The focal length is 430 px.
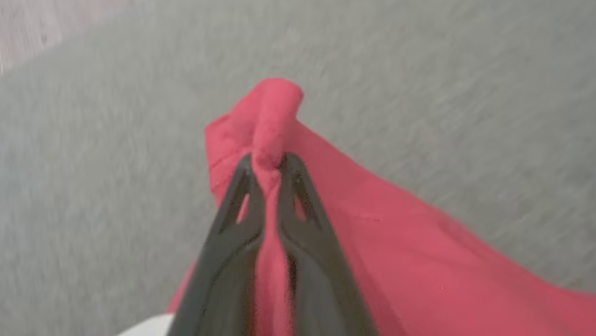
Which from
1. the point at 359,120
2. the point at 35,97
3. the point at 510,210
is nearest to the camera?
the point at 510,210

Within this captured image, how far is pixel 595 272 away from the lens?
132mm

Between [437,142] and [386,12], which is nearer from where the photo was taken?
[437,142]

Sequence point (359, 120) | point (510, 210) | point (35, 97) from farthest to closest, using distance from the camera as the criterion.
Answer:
point (35, 97), point (359, 120), point (510, 210)

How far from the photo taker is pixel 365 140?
159mm

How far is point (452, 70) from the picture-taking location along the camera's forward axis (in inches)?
6.50

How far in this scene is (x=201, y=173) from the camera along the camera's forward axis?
0.17 metres

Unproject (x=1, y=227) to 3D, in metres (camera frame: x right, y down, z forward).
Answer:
(-0.124, 0.025, 0.172)

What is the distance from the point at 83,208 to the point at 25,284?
3.5 centimetres

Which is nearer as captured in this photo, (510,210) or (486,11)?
(510,210)

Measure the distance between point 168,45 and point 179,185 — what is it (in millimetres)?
76

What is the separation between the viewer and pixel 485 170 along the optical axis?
14.8cm

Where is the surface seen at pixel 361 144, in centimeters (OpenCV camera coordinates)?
(2.3, -0.9, 15.8)

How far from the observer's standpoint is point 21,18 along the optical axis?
0.71 meters

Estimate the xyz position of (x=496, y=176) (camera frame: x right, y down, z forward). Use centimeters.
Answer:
(6.5, 0.3, 14.7)

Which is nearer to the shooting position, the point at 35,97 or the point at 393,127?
the point at 393,127

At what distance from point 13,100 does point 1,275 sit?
90mm

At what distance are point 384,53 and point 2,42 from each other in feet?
2.57

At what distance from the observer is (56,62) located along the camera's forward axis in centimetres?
21.0

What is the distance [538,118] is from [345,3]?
9.1 centimetres

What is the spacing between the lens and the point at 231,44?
191 mm

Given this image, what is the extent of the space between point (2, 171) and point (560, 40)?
23.9cm

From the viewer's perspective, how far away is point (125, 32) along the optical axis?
20.9cm
